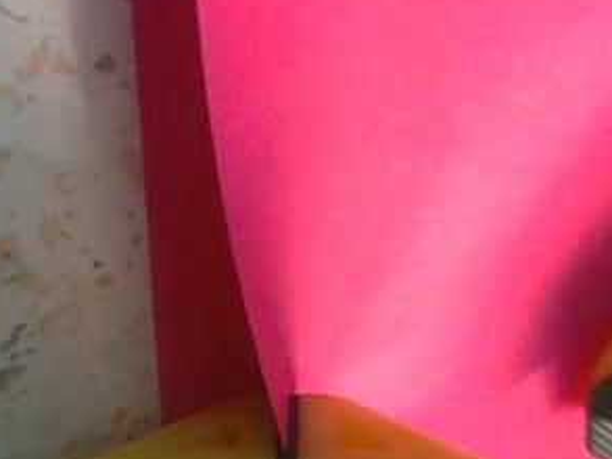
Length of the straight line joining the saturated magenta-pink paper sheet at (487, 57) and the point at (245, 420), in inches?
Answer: Estimated: 1.9 in.
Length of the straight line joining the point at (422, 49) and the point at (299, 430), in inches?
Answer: Estimated: 1.6 in.
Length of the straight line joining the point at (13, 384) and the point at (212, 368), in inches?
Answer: Estimated: 0.9 in.
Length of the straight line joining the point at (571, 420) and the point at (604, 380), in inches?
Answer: Estimated: 0.9 in.
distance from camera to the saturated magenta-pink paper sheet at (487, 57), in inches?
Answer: It's roughly 3.6 in from the lens.
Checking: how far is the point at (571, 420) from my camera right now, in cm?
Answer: Close to 14.8 cm.
